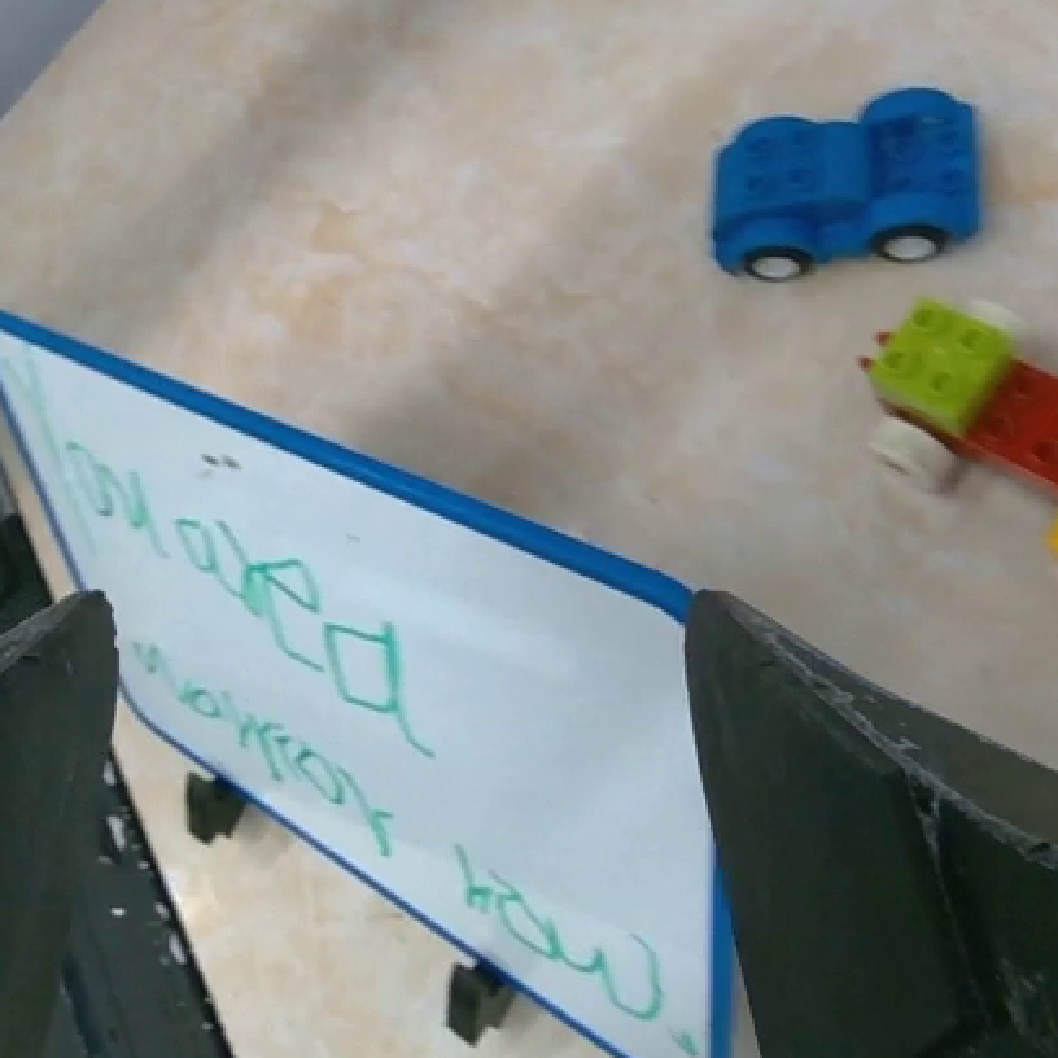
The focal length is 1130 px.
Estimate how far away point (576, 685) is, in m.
0.265
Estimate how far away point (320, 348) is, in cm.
55.7
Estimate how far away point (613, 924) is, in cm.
31.4
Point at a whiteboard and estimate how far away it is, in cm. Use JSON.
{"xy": [398, 659], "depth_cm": 31.8}
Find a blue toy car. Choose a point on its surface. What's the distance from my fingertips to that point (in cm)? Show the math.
Where the fingertips would meet: at (403, 617), depth: about 14.9 cm
Blue toy car: at (833, 188), depth: about 39.9 cm
Forward = object depth - fingertip depth = 39.9 - 14.9 = 25.0 cm
Right of the fingertips: about 14.7 cm
Down from the fingertips: about -11.9 cm
Distance = sqrt(forward^2 + right^2 + down^2) = sqrt(25.0^2 + 14.7^2 + (-11.9)^2) = 31.3 cm
